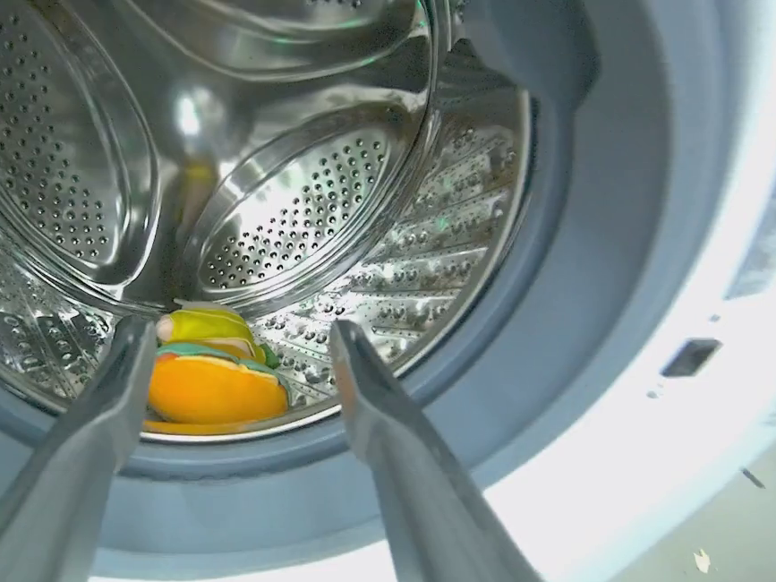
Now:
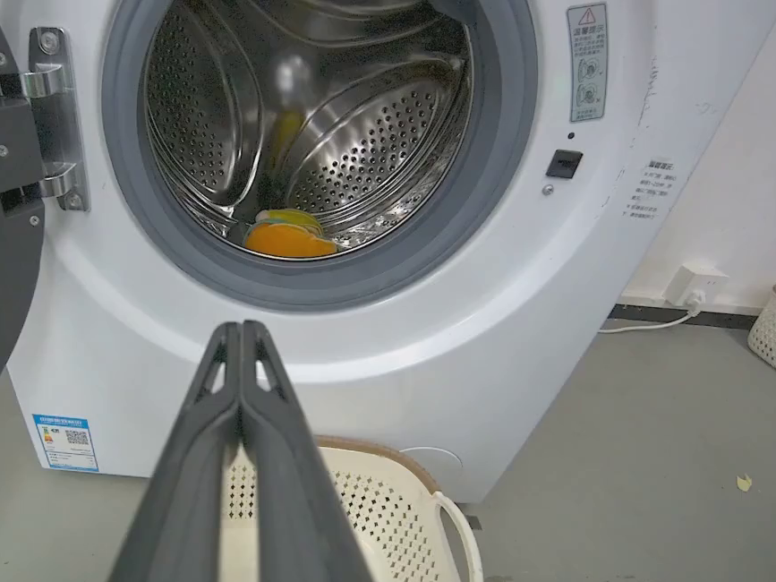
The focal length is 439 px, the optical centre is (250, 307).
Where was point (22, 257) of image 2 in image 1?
out of view
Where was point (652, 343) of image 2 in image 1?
hidden
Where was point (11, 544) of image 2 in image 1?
out of view
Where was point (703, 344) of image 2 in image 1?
hidden
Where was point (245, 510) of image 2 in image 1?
out of view
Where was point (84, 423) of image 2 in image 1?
out of view
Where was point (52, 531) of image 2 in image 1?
out of view
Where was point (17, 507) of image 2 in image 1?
out of view
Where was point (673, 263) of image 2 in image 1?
hidden
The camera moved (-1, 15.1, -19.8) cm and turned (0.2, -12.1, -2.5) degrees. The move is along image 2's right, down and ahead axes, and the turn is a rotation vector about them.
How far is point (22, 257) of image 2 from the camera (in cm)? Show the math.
Match in image 1: out of view, so can't triangulate
Depth by eye: about 34.1 cm
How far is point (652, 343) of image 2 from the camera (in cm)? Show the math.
Match in image 1: hidden, so can't triangulate
Depth by eye: about 97.1 cm
